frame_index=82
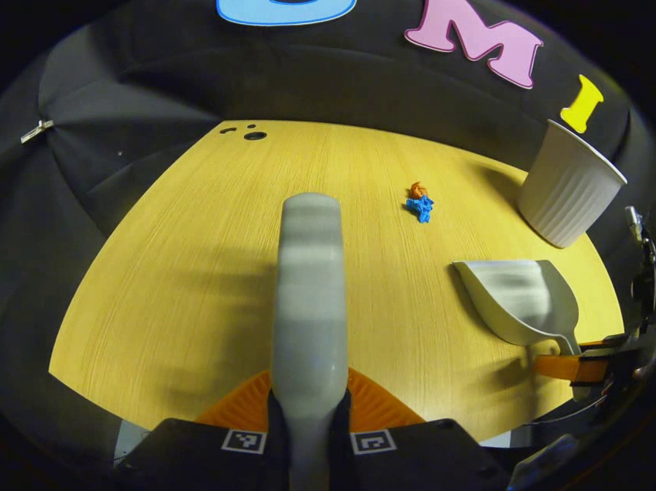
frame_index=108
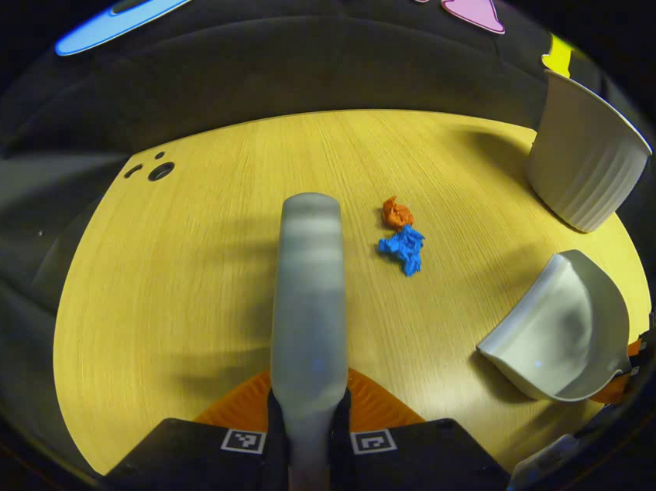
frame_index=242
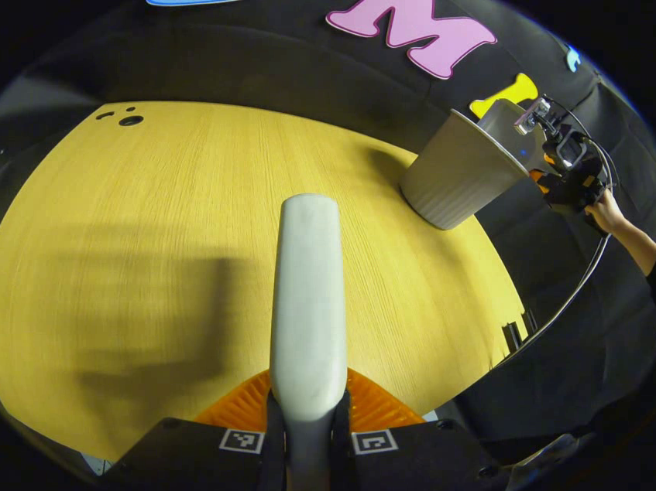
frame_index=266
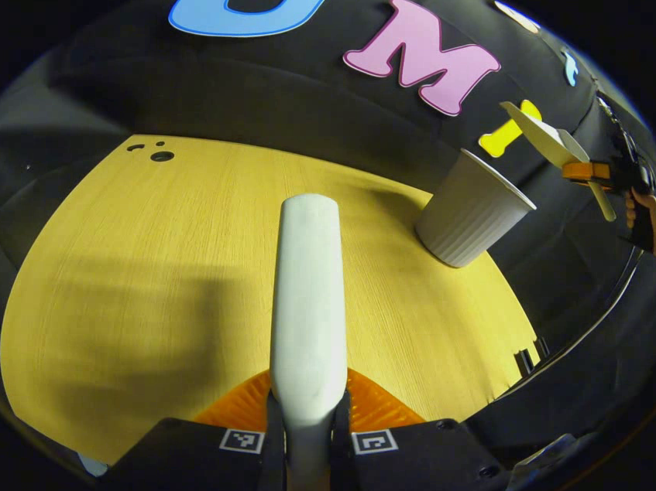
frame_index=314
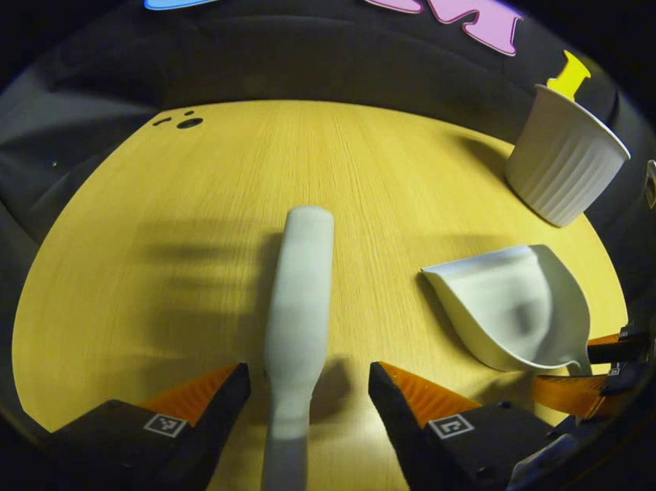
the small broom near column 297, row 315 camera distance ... 12.1 centimetres.
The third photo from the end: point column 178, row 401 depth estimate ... 13.6 centimetres.
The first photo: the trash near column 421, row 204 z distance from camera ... 35.7 centimetres.
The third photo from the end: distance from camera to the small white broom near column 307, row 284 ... 11.4 centimetres.
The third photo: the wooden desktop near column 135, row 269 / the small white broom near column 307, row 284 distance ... 18.9 centimetres.
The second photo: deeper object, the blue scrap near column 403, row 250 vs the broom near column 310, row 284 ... The blue scrap.
